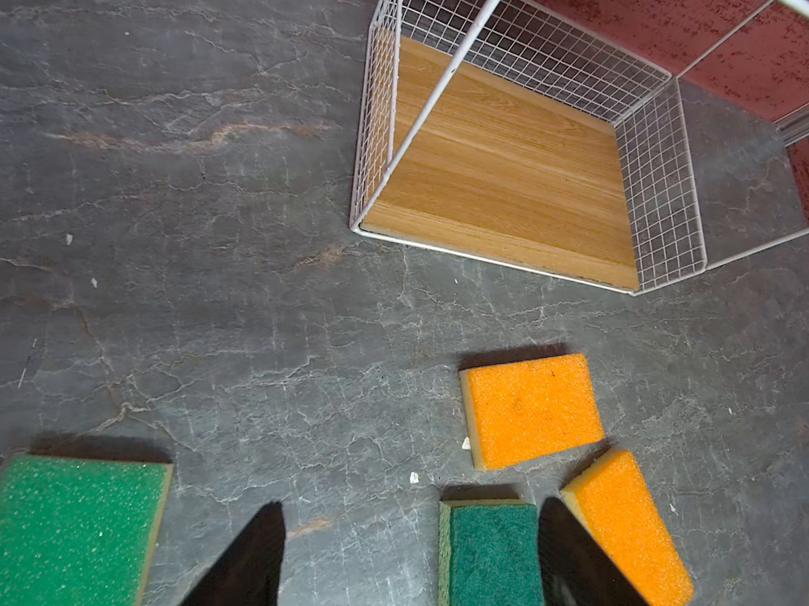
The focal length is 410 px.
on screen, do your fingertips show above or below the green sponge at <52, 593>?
above
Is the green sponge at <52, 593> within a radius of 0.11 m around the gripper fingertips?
no
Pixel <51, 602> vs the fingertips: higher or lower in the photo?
lower
